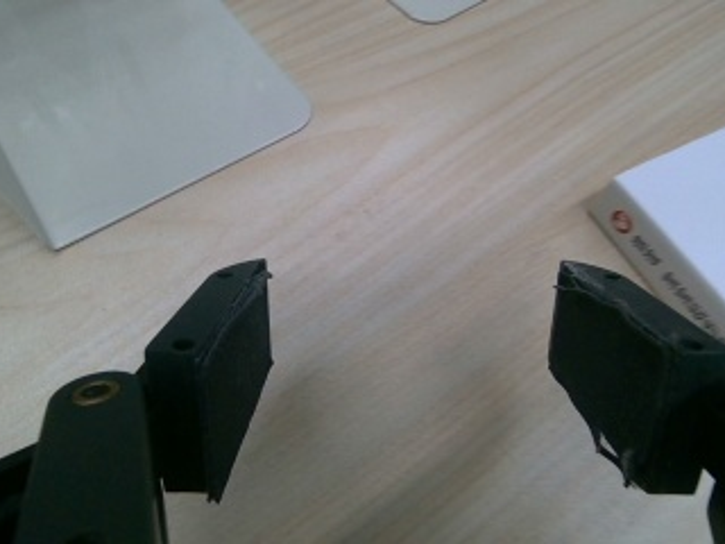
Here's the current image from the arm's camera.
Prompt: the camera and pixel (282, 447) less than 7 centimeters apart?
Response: nope

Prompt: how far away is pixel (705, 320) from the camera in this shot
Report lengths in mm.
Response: 115 millimeters

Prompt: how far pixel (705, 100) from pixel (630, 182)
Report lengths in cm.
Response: 6.5 centimeters

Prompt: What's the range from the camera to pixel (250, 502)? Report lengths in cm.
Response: 9.9 centimeters

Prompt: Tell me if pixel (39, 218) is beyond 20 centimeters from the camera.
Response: nope

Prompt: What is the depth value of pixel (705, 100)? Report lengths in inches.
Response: 6.2 inches

